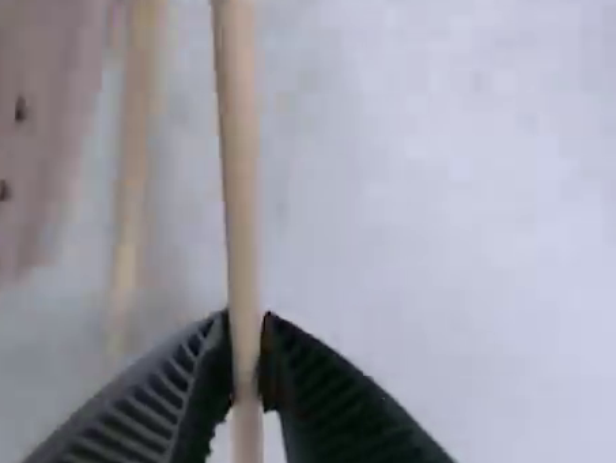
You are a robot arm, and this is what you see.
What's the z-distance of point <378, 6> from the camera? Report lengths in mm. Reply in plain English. Looks like 131 millimeters.
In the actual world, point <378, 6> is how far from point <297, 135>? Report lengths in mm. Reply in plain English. Around 33 millimeters, point to point.
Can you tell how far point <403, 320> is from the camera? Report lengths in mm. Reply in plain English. Roughly 168 millimeters.
